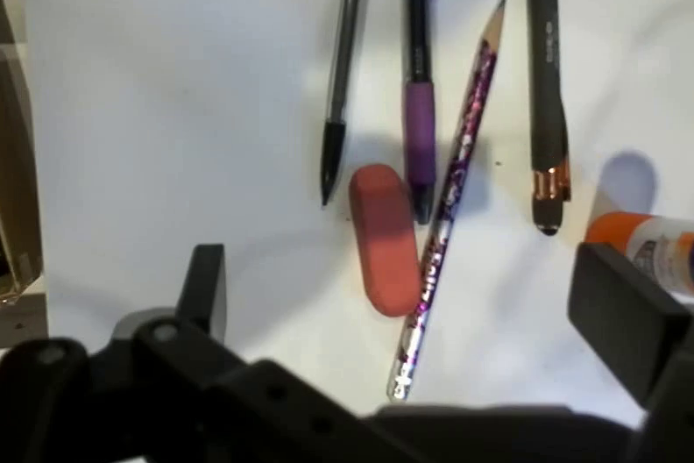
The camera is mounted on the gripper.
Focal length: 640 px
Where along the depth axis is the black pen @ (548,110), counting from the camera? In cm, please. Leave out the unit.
25.9
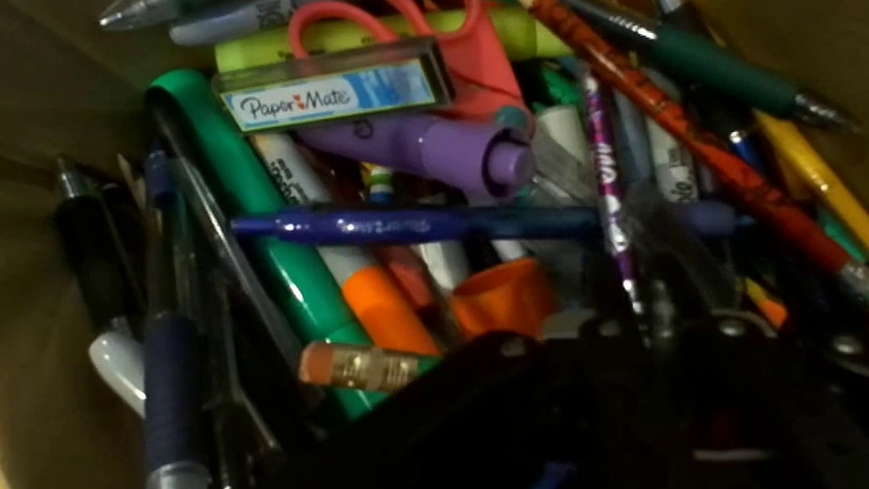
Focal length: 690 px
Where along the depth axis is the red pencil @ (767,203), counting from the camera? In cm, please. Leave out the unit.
18.0
